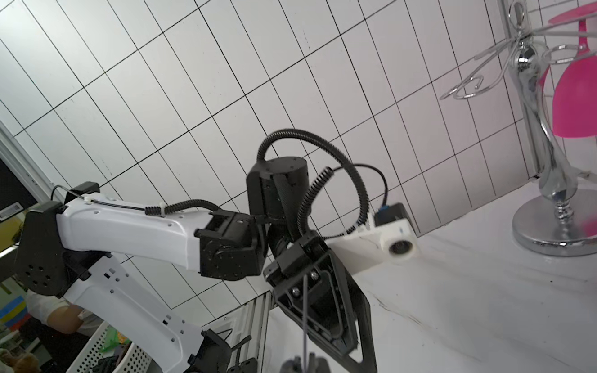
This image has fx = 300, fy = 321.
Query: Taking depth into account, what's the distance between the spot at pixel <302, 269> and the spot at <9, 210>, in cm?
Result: ~78.1 centimeters
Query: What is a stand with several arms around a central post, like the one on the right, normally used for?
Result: It is normally used for hanging cups or glasses.
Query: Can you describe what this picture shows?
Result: A white and black robot arm with a gripper and cables reaches over a white surface in front of a white tiled wall, with a silver stand holding something pink on the right.
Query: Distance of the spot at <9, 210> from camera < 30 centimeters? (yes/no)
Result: no
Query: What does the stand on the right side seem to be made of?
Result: The stand seems to be made of shiny, silver-coloured metal.
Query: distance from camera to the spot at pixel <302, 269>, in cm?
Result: ~27.6 centimeters
